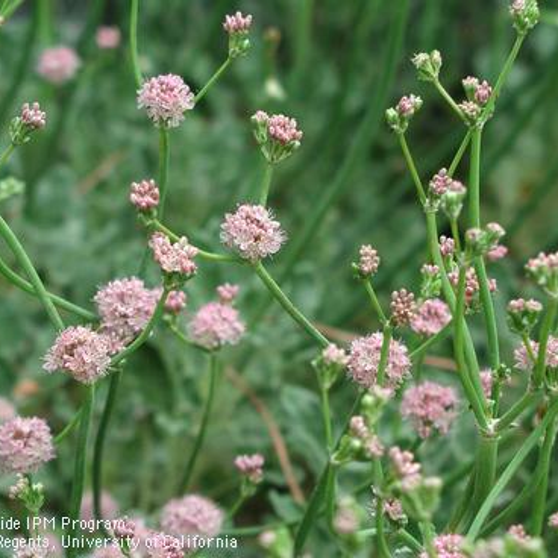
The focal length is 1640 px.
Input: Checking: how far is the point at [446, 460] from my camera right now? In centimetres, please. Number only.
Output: 68.2
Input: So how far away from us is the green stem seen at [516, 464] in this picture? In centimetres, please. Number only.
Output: 47.6
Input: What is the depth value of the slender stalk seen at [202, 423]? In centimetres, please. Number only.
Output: 57.1
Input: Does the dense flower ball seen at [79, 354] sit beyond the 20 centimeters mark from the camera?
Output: yes
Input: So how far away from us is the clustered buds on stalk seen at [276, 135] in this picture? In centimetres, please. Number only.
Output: 48.6
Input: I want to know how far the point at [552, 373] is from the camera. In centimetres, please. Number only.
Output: 47.4
